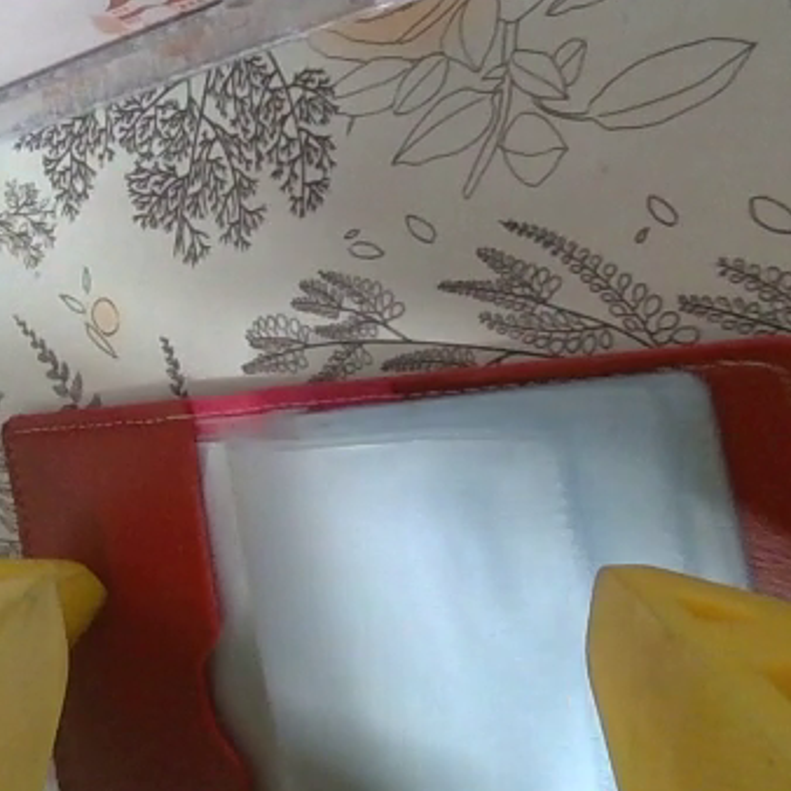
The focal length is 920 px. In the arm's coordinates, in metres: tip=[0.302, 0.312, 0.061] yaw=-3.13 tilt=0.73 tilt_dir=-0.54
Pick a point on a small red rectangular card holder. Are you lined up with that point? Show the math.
Small red rectangular card holder: at (108, 497)
Where the gripper would land, going straight down: (520, 489)
Offset right in the image ≈ -0.083 m
Offset up in the image ≈ -0.016 m
Image right, in the arm's axes = (cos(yaw), sin(yaw)) = (cos(-3.13), sin(-3.13)) = (-1.000, -0.012)
Image up, in the arm's axes = (-sin(yaw), cos(yaw)) = (0.012, -1.000)
Move = offset right · image right + offset up · image up = -0.083 · (-1.000, -0.012) + (-0.016) · (0.012, -1.000) = (0.083, 0.017) m
Target = tip + move = (0.302, 0.312) + (0.083, 0.017) = (0.385, 0.329) m
Length of the move = √(0.083² + 0.017²) = 0.085 m
Lined up (within 0.02 m)? 0.085 ≥ 0.02, so no
